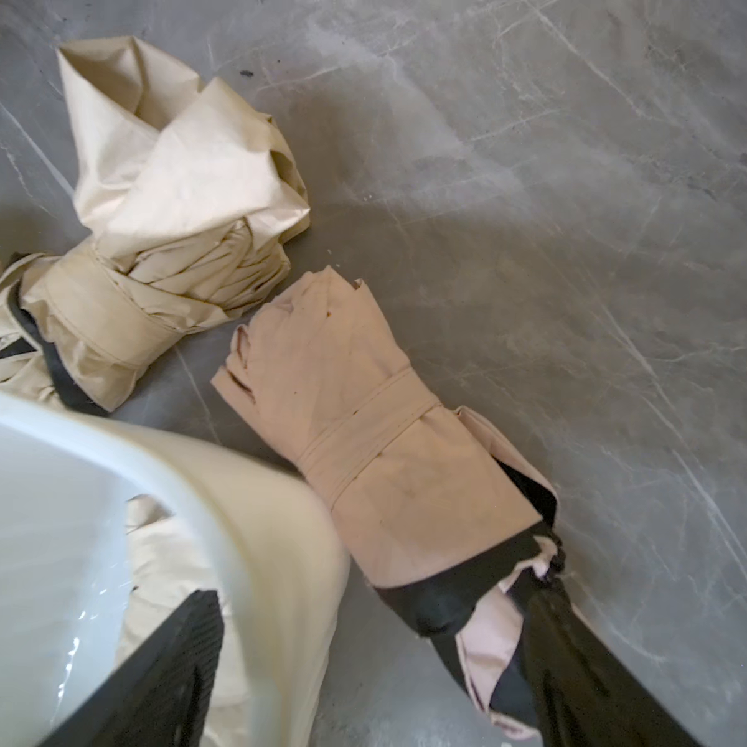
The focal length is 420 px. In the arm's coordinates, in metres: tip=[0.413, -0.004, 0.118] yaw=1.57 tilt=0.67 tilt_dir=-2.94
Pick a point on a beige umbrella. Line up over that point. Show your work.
Beige umbrella: pixel (432, 491)
Spot straight below the gripper: (391, 560)
Gap right in the picture ≈ 0.016 m
Gap up in the picture ≈ 0.023 m
Picture right, in the arm's axes = (cos(yaw), sin(yaw)) = (cos(1.57), sin(1.57)) = (0.001, 1.000)
Picture up, in the arm's axes = (-sin(yaw), cos(yaw)) = (-1.000, 0.001)
Move = gap right · picture right + gap up · picture up = 0.016 · (0.001, 1.000) + 0.023 · (-1.000, 0.001) = (-0.023, 0.016) m
Target = tip + move = (0.413, -0.004) + (-0.023, 0.016) = (0.390, 0.012) m
Distance to move = √((-0.023)² + 0.016²) = 0.028 m
Lined up before the move (within 0.02 m)? 0.028 ≥ 0.02, so no
